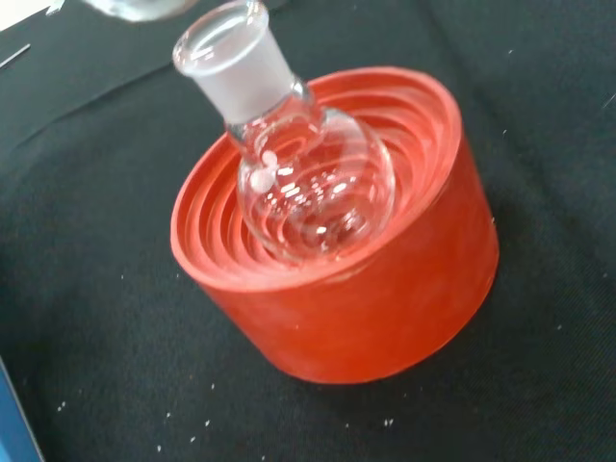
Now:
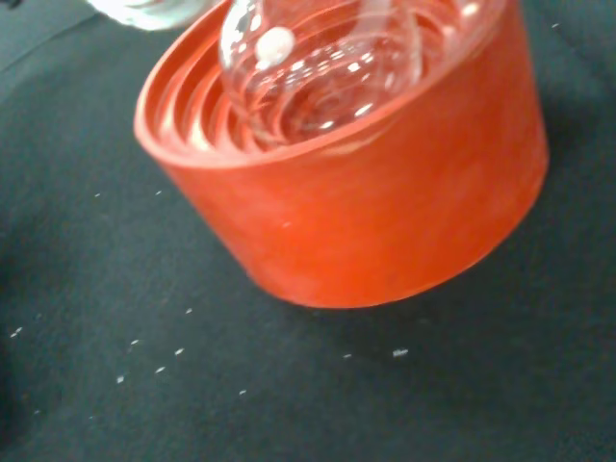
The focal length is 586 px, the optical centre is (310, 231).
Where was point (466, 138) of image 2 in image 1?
[430, 259]
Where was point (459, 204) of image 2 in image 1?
[428, 305]
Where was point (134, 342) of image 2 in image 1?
[168, 414]
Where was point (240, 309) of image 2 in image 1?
[256, 384]
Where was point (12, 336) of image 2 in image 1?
[59, 410]
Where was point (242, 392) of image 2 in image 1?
[263, 458]
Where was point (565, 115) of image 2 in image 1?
[511, 217]
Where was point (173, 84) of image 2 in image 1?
[196, 202]
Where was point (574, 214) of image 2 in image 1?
[518, 304]
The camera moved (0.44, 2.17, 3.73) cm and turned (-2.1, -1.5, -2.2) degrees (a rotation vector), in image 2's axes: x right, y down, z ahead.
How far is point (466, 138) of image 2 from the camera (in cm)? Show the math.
Match in image 1: (430, 259)
Lens distortion: small
With the camera's turn undone = (430, 259) rotated by (2.1, 1.5, 2.2) degrees = (445, 243)
Disparity in y = 243 - 138 = 105 px
Pixels from centre = 243 - 231 = 12 px
Depth = (focal length × move down - pixels from centre × move ahead) / disparity = (586 × 2.17 - 12 × 3.73) / 105 = (1271.62 - 44.76) / 105 = 1226.86 / 105 = 11.7 cm
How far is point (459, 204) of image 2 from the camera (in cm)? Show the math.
Match in image 1: (428, 305)
Lens distortion: small
With the camera's turn undone = (428, 305) rotated by (2.1, 1.5, 2.2) degrees = (441, 288)
Disparity in y = 288 - 204 = 84 px
Pixels from centre = 288 - 231 = 57 px
Depth = (focal length × move down - pixels from centre × move ahead) / disparity = (586 × 2.17 - 57 × 3.73) / 84 = (1271.62 - 212.61) / 84 = 1059.01 / 84 = 12.6 cm
